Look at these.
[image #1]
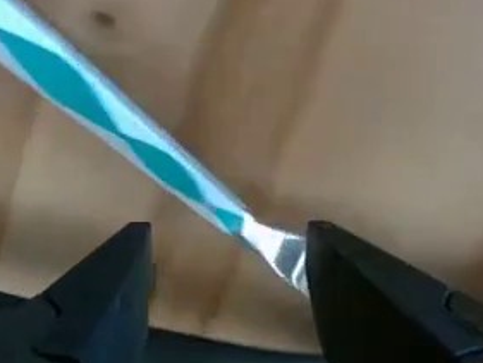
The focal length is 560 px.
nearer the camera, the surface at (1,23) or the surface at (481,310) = surface at (481,310)
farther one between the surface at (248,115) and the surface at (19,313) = surface at (248,115)
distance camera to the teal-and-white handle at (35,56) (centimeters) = 11.5
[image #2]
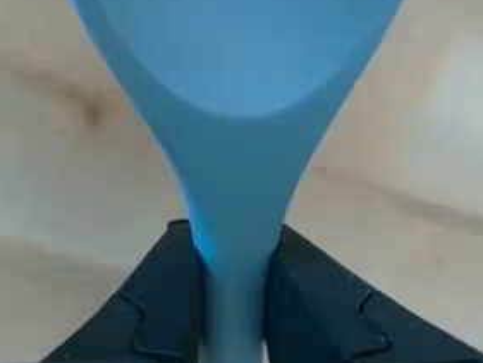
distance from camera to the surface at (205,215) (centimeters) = 8.8
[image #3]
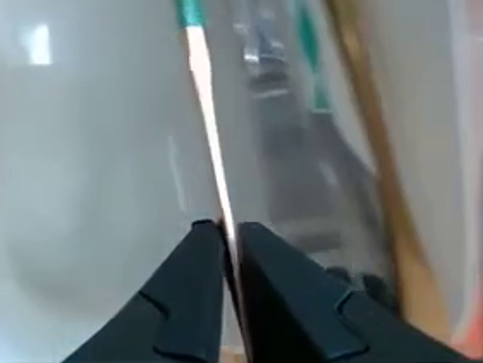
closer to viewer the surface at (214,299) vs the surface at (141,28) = surface at (214,299)
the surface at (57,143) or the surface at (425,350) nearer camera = surface at (425,350)
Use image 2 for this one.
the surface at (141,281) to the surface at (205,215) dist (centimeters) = 1.5
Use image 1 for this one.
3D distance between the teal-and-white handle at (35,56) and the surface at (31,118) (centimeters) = 1.7
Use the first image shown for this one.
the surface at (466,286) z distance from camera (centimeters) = 14.7
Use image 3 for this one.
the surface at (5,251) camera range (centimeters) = 19.9
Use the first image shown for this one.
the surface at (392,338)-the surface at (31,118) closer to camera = surface at (392,338)
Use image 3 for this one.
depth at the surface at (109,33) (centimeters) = 18.9
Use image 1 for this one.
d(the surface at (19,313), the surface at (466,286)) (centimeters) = 11.6
